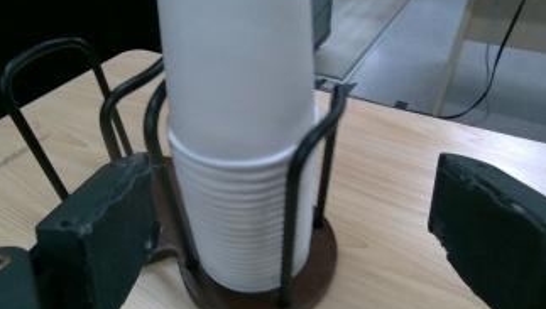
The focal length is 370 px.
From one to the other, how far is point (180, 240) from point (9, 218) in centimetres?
16.8

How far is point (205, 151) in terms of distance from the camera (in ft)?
0.52

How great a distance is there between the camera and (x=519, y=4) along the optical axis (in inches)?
45.05

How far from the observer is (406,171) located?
319 millimetres

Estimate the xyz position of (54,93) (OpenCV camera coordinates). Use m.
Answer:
(-0.263, -0.074, 0.433)

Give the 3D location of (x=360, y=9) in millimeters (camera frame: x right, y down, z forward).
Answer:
(596, -990, 2508)

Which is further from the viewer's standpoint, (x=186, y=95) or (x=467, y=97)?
(x=467, y=97)

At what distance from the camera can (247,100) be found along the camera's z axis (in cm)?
14.1

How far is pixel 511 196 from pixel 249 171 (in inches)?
4.05

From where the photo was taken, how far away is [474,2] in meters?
1.21

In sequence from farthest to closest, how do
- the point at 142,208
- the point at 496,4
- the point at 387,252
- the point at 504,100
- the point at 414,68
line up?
1. the point at 414,68
2. the point at 504,100
3. the point at 496,4
4. the point at 387,252
5. the point at 142,208

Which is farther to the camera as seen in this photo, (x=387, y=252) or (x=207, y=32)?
(x=387, y=252)

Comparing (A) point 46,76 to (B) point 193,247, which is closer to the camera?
(B) point 193,247

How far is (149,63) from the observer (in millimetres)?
491

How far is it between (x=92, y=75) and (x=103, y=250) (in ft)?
1.51

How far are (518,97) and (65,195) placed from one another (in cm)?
185.8

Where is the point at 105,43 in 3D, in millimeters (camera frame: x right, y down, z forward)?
(-518, -345, 1115)

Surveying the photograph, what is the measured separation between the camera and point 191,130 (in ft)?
0.51

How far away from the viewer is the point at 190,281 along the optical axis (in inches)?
9.04

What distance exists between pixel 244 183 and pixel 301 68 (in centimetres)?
5.5

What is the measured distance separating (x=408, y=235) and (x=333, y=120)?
0.15 meters

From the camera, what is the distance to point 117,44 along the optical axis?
1157 mm

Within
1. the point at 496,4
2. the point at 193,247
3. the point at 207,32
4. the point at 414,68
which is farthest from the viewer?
the point at 414,68
